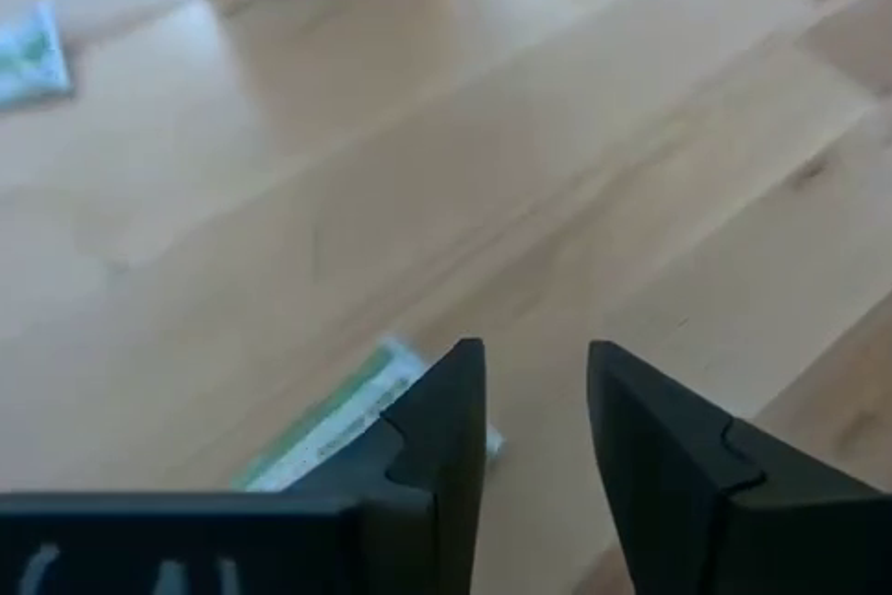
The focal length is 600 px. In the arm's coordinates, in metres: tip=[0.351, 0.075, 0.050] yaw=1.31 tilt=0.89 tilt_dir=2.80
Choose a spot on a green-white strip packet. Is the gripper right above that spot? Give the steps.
Green-white strip packet: pixel (345, 413)
Going straight down, the gripper lands at: (507, 446)
Offset right in the image ≈ -0.043 m
Offset up in the image ≈ 0.008 m
Image right, in the arm's axes = (cos(yaw), sin(yaw)) = (cos(1.31), sin(1.31)) = (0.258, 0.966)
Image up, in the arm's axes = (-sin(yaw), cos(yaw)) = (-0.966, 0.258)
Move = offset right × image right + offset up × image up = -0.043 × (0.258, 0.966) + 0.008 × (-0.966, 0.258) = (-0.019, -0.039) m
Goal = tip + move = (0.351, 0.075) + (-0.019, -0.039) = (0.332, 0.036) m
Length of the move = √((-0.019)² + (-0.039)²) = 0.043 m
Lined up (within 0.02 m)? 0.043 ≥ 0.02, so no
